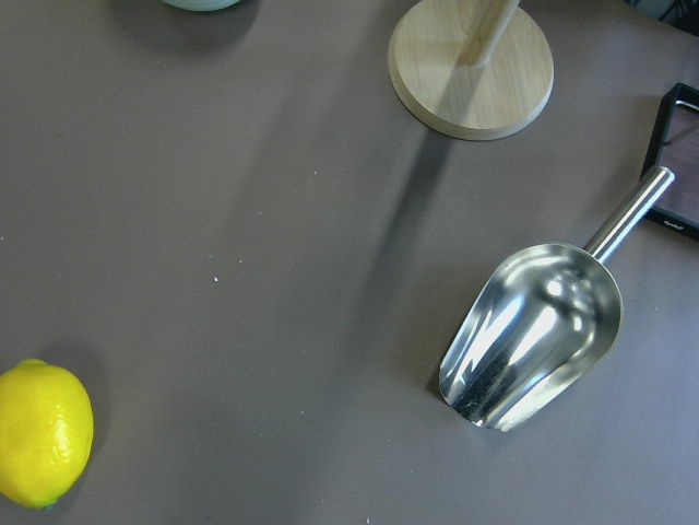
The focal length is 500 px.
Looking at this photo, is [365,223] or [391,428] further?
[365,223]

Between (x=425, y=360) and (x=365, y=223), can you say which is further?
(x=365, y=223)

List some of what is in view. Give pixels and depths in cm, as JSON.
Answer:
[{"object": "shiny metal scoop", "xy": [536, 334], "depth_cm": 37.5}]

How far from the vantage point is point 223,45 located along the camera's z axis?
0.444 metres

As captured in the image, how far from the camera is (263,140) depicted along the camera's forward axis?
42.3 cm

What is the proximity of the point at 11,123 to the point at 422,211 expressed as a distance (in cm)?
34.4

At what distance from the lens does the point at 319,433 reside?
36.7 centimetres

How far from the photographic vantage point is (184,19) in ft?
1.468

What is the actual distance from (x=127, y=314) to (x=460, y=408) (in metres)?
0.257

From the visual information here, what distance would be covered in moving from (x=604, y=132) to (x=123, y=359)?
44.1 cm

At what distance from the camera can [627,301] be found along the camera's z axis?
1.346 feet

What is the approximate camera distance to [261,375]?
37.4 cm

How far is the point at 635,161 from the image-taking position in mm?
444

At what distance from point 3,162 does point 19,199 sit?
0.117 ft

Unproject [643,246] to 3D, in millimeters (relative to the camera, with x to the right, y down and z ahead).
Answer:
(246, -12, 424)

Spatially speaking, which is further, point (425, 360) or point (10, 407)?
point (425, 360)

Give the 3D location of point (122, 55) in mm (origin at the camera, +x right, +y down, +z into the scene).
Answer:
(-196, -177, 434)

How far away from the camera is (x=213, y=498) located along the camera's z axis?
351 millimetres
